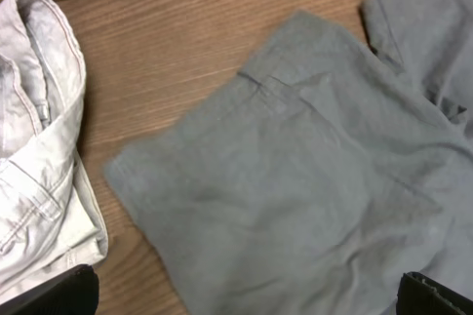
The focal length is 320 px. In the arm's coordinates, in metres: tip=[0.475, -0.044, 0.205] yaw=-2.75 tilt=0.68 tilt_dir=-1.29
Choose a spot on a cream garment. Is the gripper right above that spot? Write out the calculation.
Cream garment: pixel (21, 227)
Where the gripper would land: (226, 255)
Error right in the picture ~ -0.147 m
Error up in the picture ~ 0.019 m
Picture right, in the arm's axes = (cos(yaw), sin(yaw)) = (cos(-2.75), sin(-2.75)) = (-0.924, -0.382)
Picture up, in the arm's axes = (-sin(yaw), cos(yaw)) = (0.382, -0.924)
Move = error right * picture right + error up * picture up = -0.147 * (-0.924, -0.382) + 0.019 * (0.382, -0.924) = (0.143, 0.039) m
Goal = tip + move = (0.475, -0.044) + (0.143, 0.039) = (0.618, -0.005) m
Distance to move = sqrt(0.143**2 + 0.039**2) = 0.148 m
Lined up (within 0.02 m)? 0.148 >= 0.02, so no
